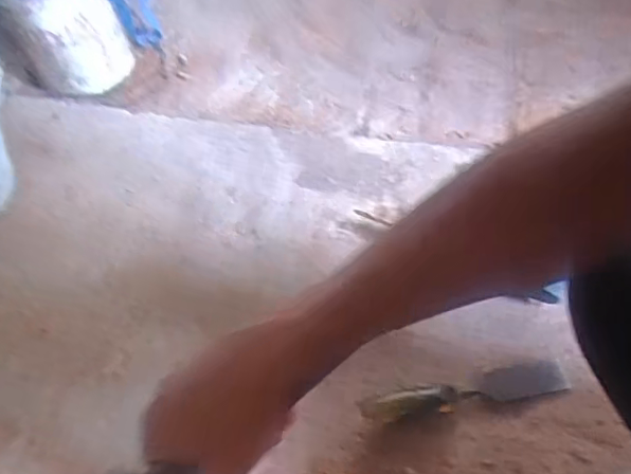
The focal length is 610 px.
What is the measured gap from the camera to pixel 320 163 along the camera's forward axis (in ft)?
3.088

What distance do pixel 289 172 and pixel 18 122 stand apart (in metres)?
0.473

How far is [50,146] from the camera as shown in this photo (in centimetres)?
99.1

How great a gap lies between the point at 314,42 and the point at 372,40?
0.112 metres

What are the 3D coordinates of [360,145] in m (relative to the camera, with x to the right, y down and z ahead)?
(0.072, -0.146, 0.964)

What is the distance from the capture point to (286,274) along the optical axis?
82.7 cm

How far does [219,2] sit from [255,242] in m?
0.677

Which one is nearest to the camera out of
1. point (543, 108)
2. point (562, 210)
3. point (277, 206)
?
point (562, 210)

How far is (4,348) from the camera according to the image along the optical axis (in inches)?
30.69

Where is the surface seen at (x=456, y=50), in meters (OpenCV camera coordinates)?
(0.270, -0.357, 1.146)

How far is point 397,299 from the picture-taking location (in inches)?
12.08

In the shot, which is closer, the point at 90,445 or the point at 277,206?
the point at 90,445

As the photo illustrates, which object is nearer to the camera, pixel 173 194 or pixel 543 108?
pixel 173 194

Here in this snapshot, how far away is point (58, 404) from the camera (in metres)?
0.733

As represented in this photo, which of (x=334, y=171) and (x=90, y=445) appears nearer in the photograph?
(x=90, y=445)

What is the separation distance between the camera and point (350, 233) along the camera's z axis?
2.784 ft

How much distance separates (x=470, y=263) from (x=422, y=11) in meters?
1.065

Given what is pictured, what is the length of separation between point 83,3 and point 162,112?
22.1 cm

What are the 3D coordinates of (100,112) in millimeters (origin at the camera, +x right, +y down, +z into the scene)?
(-359, -209, 1055)

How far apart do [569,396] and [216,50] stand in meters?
0.895

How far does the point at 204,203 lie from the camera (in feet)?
2.969

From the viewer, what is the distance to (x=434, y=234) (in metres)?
0.293

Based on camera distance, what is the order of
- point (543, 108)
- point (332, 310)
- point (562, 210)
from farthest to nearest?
point (543, 108)
point (332, 310)
point (562, 210)
